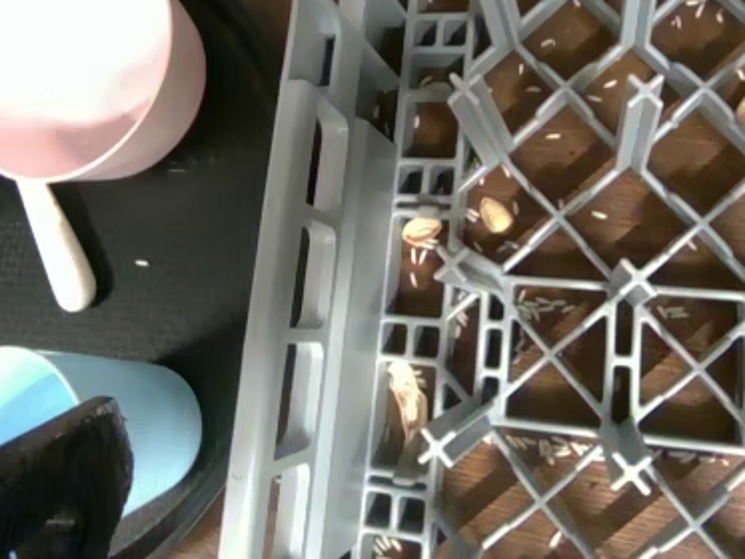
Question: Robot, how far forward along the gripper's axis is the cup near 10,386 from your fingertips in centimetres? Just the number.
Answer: 11.7

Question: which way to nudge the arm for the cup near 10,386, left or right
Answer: left

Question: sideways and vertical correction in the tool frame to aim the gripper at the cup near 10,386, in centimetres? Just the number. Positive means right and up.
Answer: (-15.9, -9.2)

